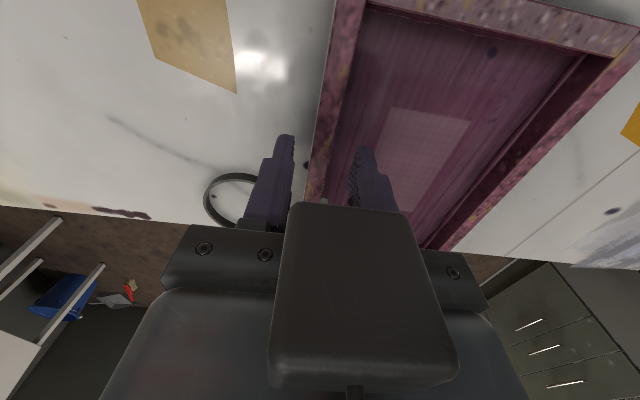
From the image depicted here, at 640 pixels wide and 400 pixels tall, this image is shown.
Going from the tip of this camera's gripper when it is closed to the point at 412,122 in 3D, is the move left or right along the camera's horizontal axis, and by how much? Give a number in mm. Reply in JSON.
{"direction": "right", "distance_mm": 64}

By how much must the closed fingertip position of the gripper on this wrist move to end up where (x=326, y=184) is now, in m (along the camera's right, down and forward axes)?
(0.004, 0.015, 0.048)

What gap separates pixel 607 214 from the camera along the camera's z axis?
8.94 inches

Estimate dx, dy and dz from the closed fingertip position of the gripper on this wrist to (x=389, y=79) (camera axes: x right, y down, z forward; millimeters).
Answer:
(42, -47, -12)

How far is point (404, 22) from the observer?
0.408 feet

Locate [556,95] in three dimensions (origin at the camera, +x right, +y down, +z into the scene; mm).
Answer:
(149, -66, 143)

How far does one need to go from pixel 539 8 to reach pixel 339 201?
16.6 cm

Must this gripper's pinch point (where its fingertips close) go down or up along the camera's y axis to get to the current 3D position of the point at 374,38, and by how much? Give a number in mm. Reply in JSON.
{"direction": "up", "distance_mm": 64}

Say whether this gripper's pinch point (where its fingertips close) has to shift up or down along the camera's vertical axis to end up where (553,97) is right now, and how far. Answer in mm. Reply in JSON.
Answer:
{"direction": "up", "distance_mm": 36}

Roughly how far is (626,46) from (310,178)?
0.182 meters

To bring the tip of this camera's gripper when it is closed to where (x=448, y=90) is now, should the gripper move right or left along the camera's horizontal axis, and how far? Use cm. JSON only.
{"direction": "right", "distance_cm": 8.2}

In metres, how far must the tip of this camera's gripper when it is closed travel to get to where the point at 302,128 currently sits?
0.032

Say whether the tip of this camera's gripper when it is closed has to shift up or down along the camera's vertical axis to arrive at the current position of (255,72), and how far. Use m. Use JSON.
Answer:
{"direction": "up", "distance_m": 0.052}

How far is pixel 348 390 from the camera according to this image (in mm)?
39

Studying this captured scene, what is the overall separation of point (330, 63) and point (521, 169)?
156 mm

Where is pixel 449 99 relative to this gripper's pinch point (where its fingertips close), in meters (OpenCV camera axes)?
(0.085, -0.039, -0.004)

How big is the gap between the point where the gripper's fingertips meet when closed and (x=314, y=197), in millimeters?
41

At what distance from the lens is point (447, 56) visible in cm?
13.5

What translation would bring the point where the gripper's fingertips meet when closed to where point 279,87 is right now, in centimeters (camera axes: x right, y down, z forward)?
(-2.9, -4.5, -0.6)

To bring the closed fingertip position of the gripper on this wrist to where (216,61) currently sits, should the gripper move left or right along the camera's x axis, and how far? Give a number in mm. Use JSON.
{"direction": "left", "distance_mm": 66}
